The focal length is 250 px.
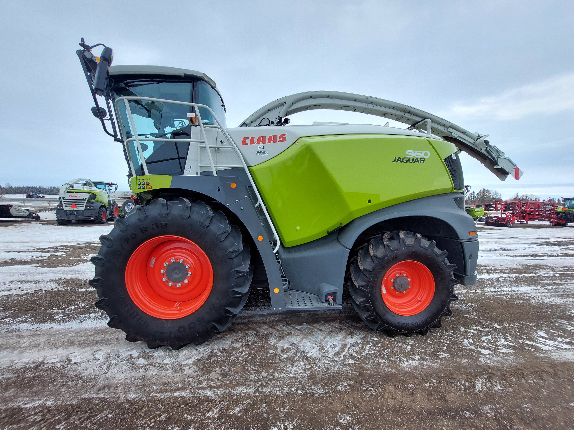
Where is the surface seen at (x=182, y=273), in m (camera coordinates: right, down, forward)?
(-0.93, 0.52, 2.21)

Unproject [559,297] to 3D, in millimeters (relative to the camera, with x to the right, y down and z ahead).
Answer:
(3799, 1150, 3494)

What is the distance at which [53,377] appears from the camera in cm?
180

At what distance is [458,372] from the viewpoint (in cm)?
189

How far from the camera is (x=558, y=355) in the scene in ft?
7.04

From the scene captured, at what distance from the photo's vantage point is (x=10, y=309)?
2.89m

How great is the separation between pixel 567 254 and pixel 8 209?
22.8 m

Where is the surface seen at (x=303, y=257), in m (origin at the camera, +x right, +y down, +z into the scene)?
(0.16, 0.41, 2.44)

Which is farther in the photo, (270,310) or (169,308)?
(270,310)

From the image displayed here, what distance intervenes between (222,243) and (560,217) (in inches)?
1003

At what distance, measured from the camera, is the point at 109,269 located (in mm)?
2051

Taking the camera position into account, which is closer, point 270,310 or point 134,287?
point 134,287

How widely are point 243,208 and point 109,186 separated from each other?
1731 centimetres

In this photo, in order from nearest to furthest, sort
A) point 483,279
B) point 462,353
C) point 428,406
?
point 428,406, point 462,353, point 483,279

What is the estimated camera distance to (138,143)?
2.15 m

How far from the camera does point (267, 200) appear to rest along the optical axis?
2.38 metres

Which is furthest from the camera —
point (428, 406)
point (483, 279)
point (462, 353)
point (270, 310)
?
point (483, 279)

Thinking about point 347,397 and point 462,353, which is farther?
point 462,353

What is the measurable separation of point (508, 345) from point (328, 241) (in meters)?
1.86

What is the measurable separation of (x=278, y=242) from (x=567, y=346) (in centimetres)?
280

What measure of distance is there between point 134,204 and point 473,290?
522cm

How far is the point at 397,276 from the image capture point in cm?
247

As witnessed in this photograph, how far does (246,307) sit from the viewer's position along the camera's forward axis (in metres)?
2.97
